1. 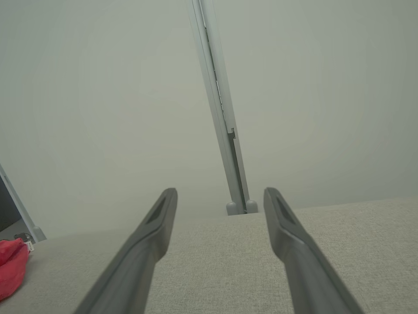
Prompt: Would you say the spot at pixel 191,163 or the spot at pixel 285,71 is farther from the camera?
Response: The spot at pixel 191,163.

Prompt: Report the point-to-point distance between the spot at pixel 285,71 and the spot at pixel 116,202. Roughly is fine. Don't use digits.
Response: Thirty inches.

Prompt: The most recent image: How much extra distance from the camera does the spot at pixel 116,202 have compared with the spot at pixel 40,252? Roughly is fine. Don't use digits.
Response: Fifteen inches.

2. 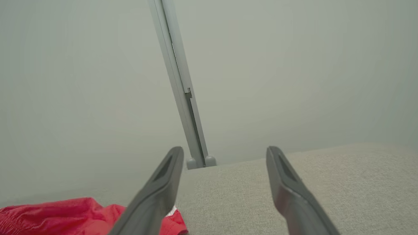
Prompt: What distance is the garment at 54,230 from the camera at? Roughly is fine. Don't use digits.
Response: Eleven inches.

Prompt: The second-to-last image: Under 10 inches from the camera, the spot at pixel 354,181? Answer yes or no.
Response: No.

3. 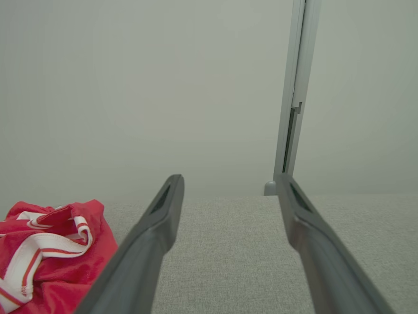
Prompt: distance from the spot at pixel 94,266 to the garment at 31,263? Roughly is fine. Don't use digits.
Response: Two inches.

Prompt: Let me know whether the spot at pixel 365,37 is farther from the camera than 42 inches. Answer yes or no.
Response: No.

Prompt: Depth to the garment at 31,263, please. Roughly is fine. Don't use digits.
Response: Nine inches.

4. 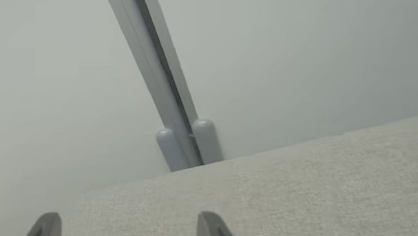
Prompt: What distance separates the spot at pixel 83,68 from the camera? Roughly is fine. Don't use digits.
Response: Twenty-three inches.

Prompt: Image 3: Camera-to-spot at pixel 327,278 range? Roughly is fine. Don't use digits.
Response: Two inches.

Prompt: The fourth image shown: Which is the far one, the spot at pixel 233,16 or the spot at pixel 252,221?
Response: The spot at pixel 233,16.

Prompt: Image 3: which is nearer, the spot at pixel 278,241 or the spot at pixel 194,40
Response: The spot at pixel 278,241.

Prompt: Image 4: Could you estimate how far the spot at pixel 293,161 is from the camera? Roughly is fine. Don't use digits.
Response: Thirteen inches.

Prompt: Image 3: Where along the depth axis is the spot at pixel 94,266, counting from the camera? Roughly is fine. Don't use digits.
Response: Nine inches.

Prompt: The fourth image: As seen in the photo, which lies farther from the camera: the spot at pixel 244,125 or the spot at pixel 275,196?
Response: The spot at pixel 244,125.

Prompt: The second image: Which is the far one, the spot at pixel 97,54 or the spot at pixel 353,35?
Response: The spot at pixel 97,54.

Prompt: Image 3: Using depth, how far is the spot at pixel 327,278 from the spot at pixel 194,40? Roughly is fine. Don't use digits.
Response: Twenty-six inches.

